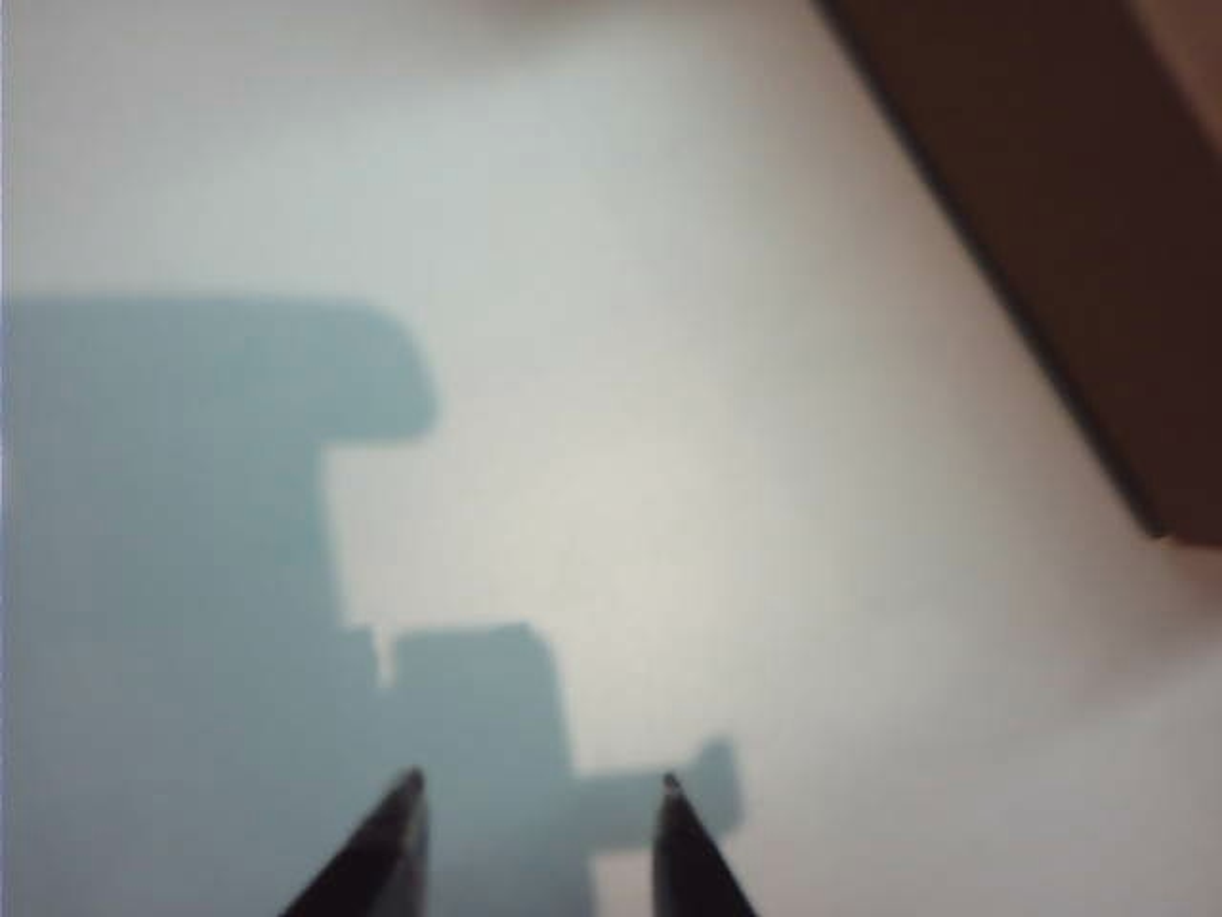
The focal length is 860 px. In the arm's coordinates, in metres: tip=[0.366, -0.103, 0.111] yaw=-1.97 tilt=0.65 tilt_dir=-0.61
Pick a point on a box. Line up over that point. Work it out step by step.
Box: at (1072, 232)
Spot straight below the gripper: (516, 697)
Gap right in the image ≈ 0.100 m
Gap up in the image ≈ 0.091 m
Image right, in the arm's axes = (cos(yaw), sin(yaw)) = (cos(-1.97), sin(-1.97)) = (-0.389, -0.921)
Image up, in the arm's axes = (-sin(yaw), cos(yaw)) = (0.921, -0.389)
Move = gap right × image right + gap up × image up = 0.100 × (-0.389, -0.921) + 0.091 × (0.921, -0.389) = (0.045, -0.127) m
Target = tip + move = (0.366, -0.103) + (0.045, -0.127) = (0.411, -0.230) m
Length of the move = √(0.045² + (-0.127)²) = 0.135 m
Lined up before moving (within 0.02 m)? 0.135 ≥ 0.02, so no
